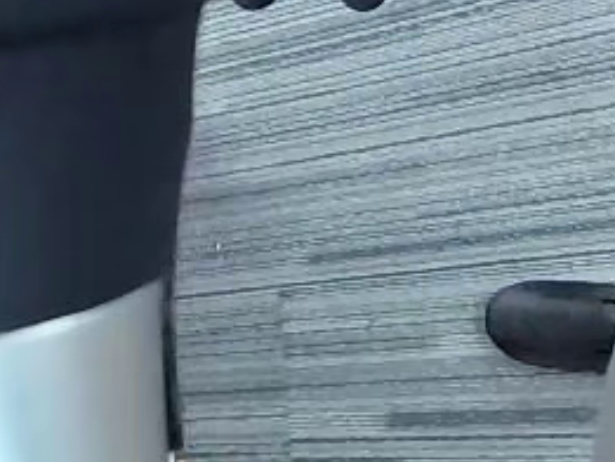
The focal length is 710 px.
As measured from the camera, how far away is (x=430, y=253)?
2.095 feet

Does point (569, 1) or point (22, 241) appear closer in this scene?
point (22, 241)

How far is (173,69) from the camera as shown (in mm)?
62

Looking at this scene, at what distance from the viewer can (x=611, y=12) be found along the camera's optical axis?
610 mm

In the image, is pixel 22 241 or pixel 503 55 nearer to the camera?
pixel 22 241

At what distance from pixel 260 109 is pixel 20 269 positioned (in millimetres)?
673

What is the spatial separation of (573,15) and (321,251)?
11.91 inches

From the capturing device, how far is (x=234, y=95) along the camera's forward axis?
2.382 feet

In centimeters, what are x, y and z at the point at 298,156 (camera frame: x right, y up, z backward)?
(-1.0, 7.4, -69.3)

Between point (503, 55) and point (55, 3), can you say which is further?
point (503, 55)

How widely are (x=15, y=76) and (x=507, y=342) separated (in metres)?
0.584

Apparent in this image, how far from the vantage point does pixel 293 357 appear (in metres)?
0.667

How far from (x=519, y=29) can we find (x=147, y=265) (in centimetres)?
63.4

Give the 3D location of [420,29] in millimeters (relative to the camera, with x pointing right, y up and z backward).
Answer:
(106, 191, -667)

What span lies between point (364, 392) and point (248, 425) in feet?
0.378

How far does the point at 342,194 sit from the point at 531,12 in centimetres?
23.2

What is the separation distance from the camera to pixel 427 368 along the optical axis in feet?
2.053

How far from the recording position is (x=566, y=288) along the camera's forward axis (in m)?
0.572

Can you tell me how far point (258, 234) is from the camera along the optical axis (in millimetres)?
697

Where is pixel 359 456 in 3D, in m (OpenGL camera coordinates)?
(0.043, -0.192, -0.635)

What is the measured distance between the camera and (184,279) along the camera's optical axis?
2.352 ft
